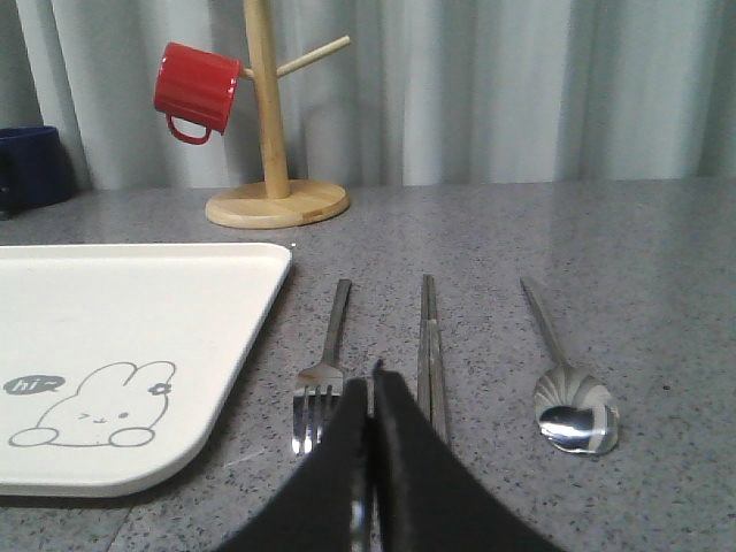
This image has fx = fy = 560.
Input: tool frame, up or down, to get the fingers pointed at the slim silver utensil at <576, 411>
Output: Down
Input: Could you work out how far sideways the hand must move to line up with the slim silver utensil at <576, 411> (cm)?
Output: Right by 9.2 cm
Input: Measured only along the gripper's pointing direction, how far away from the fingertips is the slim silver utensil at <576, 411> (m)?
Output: 0.120 m
